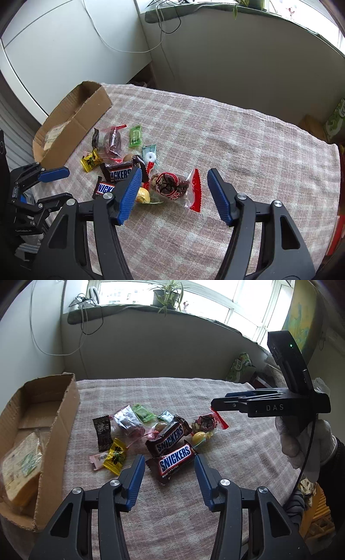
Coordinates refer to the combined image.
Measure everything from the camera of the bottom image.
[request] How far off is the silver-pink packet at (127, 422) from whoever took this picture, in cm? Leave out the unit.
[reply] 18.4
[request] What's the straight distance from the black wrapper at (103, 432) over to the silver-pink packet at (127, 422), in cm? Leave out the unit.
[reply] 4.0
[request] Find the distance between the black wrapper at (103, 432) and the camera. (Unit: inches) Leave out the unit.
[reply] 6.9
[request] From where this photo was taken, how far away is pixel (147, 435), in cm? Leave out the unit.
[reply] 21.3
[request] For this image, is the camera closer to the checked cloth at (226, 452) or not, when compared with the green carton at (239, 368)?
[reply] yes
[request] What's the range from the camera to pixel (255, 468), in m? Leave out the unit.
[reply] 0.211
